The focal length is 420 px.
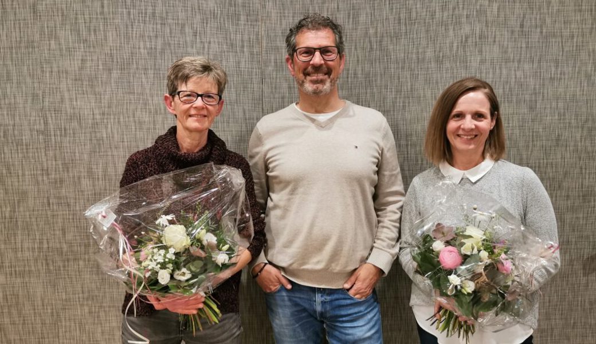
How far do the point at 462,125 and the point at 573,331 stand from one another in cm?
146

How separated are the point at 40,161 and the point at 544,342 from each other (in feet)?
9.27

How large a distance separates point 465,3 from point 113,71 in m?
1.81

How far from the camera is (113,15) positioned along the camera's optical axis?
6.95 ft

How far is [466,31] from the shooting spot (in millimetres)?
2158

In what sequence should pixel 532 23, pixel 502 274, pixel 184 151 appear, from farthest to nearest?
pixel 532 23 → pixel 184 151 → pixel 502 274

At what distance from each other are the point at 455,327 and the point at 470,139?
726 millimetres

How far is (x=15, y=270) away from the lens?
2.22 m

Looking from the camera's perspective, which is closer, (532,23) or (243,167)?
(243,167)

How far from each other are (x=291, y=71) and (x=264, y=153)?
1.28ft

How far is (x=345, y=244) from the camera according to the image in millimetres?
1775

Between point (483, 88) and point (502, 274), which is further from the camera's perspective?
point (483, 88)

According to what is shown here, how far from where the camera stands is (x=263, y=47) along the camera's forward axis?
7.11 feet

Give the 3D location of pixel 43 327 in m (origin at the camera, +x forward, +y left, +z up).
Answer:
(2.24, 1.34, -0.82)

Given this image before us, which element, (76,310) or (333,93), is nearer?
(333,93)

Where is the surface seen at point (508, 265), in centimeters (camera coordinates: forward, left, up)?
(141, -70, -31)

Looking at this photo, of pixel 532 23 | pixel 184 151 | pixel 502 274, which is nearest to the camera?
pixel 502 274

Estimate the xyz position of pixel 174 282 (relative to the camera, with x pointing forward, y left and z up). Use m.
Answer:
(1.40, 0.41, -0.37)

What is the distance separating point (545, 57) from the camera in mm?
2170

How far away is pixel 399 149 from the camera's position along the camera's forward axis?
88.2 inches

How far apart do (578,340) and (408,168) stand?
1.32m

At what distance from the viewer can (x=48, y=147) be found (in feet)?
7.13
